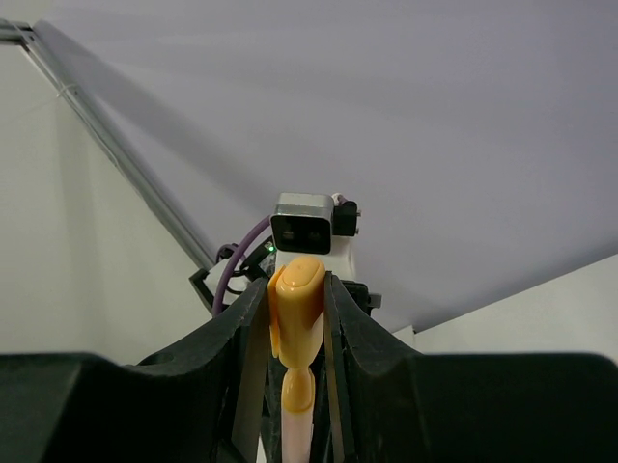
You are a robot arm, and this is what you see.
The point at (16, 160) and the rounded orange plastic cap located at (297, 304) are 33 inches apart.
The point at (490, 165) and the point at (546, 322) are 11 inches apart.
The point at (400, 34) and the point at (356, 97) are 4 inches apart.
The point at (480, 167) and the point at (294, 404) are 23 inches apart.
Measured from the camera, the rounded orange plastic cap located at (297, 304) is 5 inches away.
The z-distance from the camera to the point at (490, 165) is 25 inches.
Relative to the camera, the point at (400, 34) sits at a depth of 23 inches.
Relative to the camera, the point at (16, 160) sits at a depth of 28 inches.
